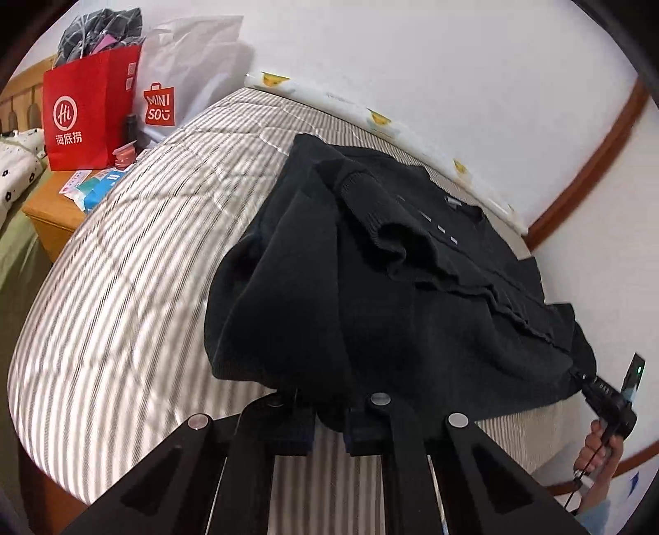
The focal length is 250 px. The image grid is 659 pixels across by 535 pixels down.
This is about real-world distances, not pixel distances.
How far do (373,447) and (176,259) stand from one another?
158 millimetres

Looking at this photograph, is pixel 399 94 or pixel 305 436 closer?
pixel 305 436

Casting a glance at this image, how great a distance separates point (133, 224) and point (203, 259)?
68mm

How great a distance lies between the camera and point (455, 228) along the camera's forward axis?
0.346 metres

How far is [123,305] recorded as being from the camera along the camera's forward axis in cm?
11.7

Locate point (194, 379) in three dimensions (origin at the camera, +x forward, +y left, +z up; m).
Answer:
(0.116, 0.071, -0.051)

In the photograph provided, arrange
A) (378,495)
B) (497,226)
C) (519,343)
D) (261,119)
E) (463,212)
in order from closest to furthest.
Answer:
(378,495)
(519,343)
(261,119)
(463,212)
(497,226)

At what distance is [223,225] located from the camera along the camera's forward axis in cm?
18.1

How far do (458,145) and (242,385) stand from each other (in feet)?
2.271

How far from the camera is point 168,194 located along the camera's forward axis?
174 millimetres

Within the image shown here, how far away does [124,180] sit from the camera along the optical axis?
0.530ft

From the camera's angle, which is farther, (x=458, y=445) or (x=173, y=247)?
(x=173, y=247)

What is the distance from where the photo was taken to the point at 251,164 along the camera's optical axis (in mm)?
240

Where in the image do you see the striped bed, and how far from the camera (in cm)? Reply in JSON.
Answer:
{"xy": [123, 267], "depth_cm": 12.8}

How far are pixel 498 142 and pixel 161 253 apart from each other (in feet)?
2.506

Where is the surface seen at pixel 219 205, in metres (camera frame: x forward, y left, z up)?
(0.191, 0.089, 0.066)

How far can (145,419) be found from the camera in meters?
0.092

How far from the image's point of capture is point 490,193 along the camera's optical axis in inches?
22.41

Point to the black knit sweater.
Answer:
(370,288)
